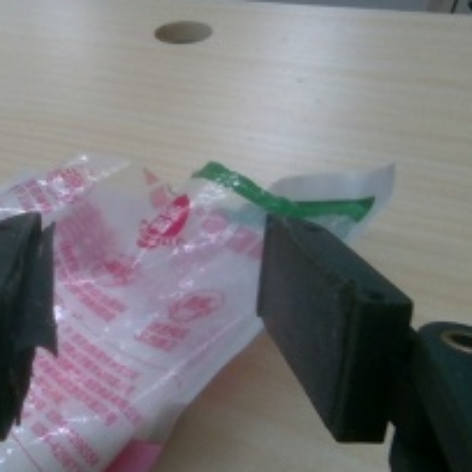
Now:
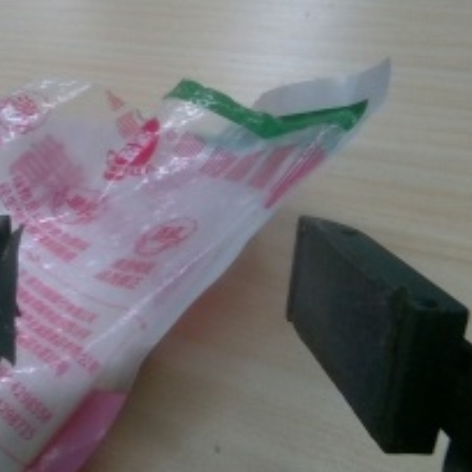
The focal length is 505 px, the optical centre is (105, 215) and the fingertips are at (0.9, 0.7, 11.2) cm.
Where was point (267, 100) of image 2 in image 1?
[284, 185]
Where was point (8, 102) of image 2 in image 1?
[57, 174]
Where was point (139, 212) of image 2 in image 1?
[171, 280]
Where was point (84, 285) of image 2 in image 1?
[125, 345]
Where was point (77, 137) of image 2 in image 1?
[113, 205]
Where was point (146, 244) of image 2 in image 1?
[179, 311]
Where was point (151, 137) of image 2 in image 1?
[181, 212]
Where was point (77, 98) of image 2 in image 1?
[118, 173]
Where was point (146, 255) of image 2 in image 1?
[180, 321]
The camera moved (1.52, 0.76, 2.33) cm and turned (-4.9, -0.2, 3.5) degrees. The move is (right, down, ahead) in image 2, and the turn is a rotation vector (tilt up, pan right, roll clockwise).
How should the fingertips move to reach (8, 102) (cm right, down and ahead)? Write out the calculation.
In image 1: (57, 174)
Lens distortion: small
With the camera's turn undone = (57, 174) rotated by (4.9, 0.2, -3.5) degrees = (55, 133)
Shift in x = 55 - 8 = 47 px
Pixels from centre = 55 - 105 = -50 px
Depth = (focal length × move right - pixels from centre × move ahead) / shift = (505 × 1.52 - (-50) × 2.33) / 47 = (767.6 - (-116.5)) / 47 = 884.1 / 47 = 18.8 cm
Right of the camera = (x - centre x) × depth / focal length = (8 - 105) × 18.8 / 505 = -3.6 cm
Down from the camera = (y - centre y) × depth / focal length = (102 - 215) × 18.8 / 505 = -4.2 cm
From the fingertips = (right, down, depth) - fingertips = (-3.6, -4.2, 18.8) - (0.9, 0.7, 11.2) = (-4.5, -4.9, 7.6) cm
Would closing now pinch that exact spot? no
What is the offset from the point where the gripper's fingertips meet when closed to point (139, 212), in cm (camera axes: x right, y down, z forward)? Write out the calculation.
In image 1: (171, 280)
Lens distortion: small
With the camera's turn undone = (171, 280) rotated by (4.9, 0.2, -3.5) degrees = (175, 232)
Shift in x = 175 - 139 = 36 px
Pixels from centre = 175 - 105 = 70 px
Depth = (focal length × move right - pixels from centre × move ahead) / shift = (505 × 1.52 - 70 × 2.33) / 36 = (767.6 - 163.1) / 36 = 604.5 / 36 = 16.8 cm
Right of the camera = (x - centre x) × depth / focal length = (139 - 105) × 16.8 / 505 = 1.1 cm
Down from the camera = (y - centre y) × depth / focal length = (212 - 215) × 16.8 / 505 = -0.1 cm
From the fingertips = (right, down, depth) - fingertips = (1.1, -0.1, 16.8) - (0.9, 0.7, 11.2) = (0.2, -0.8, 5.6) cm
Would closing now pinch that exact spot? no
